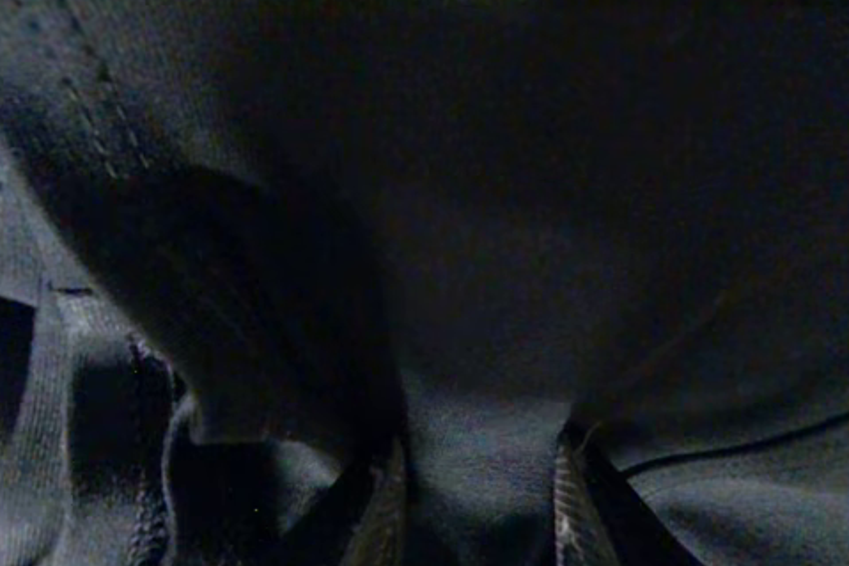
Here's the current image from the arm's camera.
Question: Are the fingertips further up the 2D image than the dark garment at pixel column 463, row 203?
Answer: No

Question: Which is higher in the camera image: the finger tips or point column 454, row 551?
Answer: The finger tips

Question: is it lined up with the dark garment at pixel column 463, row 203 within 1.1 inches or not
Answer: No

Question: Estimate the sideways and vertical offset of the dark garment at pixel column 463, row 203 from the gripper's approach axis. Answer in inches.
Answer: 0.1 inches to the left, then 1.8 inches up

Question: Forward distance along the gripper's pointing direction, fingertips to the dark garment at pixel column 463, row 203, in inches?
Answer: 0.2 inches

